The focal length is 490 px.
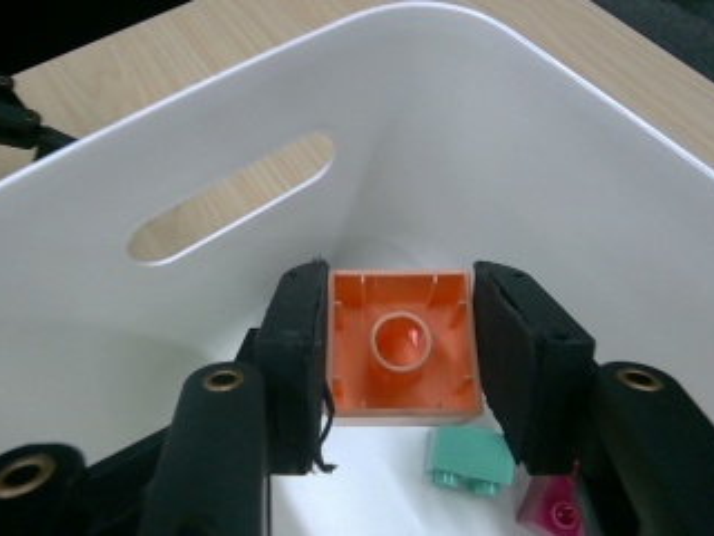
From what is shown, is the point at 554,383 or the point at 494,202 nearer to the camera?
the point at 554,383

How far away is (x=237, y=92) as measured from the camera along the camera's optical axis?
0.144 meters

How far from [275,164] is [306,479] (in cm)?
18.9

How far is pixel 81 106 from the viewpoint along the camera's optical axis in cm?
34.3

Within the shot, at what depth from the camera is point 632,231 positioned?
0.145 meters

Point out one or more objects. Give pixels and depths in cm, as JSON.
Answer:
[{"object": "white bin", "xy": [576, 168], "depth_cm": 15.0}, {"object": "orange block", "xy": [400, 342], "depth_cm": 10.9}, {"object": "green block", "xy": [469, 461], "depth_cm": 19.1}]

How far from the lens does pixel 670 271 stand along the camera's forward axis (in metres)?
0.141

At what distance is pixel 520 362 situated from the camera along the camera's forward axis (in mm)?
78

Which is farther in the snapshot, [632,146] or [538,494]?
[538,494]

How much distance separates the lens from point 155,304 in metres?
0.192

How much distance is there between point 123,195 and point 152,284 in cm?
4.7

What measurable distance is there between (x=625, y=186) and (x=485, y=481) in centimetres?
12.2

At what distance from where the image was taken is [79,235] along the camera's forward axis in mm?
147

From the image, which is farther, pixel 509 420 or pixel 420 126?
pixel 420 126

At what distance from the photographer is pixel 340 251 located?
25.0 centimetres

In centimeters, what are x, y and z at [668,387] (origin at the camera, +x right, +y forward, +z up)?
(4.3, 6.6, -1.6)

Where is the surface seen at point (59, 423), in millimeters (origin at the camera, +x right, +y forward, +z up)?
(-93, 151, -49)

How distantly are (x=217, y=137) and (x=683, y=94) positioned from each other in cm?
33.5
